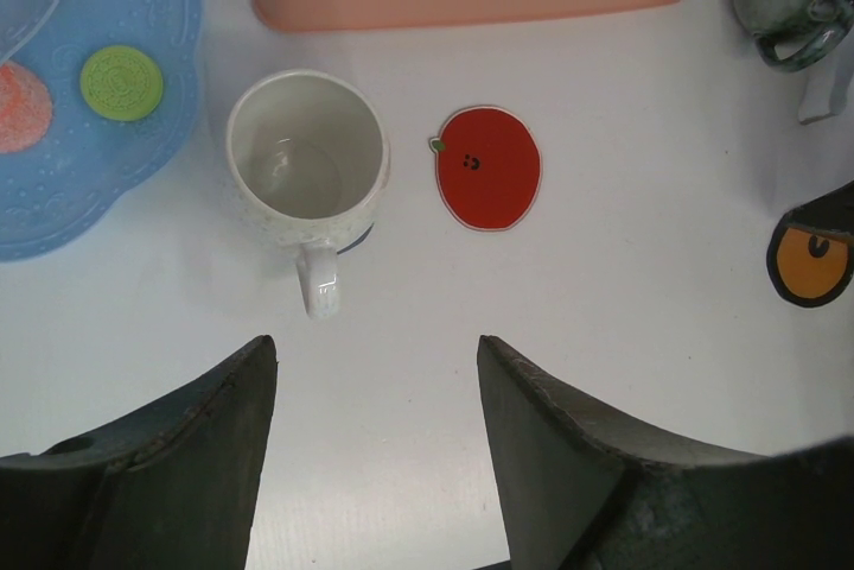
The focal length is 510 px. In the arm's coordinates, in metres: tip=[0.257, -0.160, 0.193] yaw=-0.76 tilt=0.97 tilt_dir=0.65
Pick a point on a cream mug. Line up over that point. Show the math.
Cream mug: pixel (307, 145)
Spot straight below the gripper: (316, 334)
Error right in the image: about -0.008 m
Error up in the image: about 0.120 m
Image right, in the arm's axes = (cos(yaw), sin(yaw)) = (cos(-0.76), sin(-0.76)) = (0.725, -0.689)
Image up, in the arm's axes = (-sin(yaw), cos(yaw)) = (0.689, 0.725)
Move = error right * image right + error up * image up = -0.008 * (0.725, -0.689) + 0.120 * (0.689, 0.725) = (0.077, 0.093) m
Target = tip + move = (0.257, -0.160) + (0.077, 0.093) = (0.334, -0.067) m
Distance to move = sqrt(0.077^2 + 0.093^2) = 0.121 m
Lined up already (within 0.02 m)? 0.121 >= 0.02, so no
